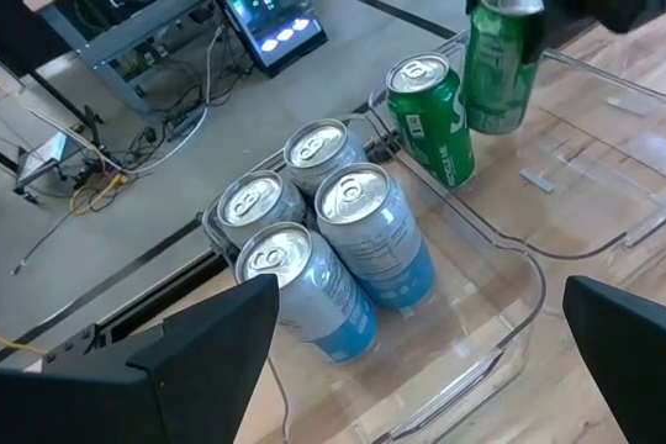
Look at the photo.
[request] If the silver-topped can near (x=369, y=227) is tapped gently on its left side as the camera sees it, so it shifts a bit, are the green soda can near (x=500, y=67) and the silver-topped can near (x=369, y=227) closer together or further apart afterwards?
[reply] Closer together
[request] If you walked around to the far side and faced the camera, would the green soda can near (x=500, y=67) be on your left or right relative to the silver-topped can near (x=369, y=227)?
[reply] Left
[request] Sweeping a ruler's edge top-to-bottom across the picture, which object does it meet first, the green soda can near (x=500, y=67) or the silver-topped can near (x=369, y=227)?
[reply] The green soda can
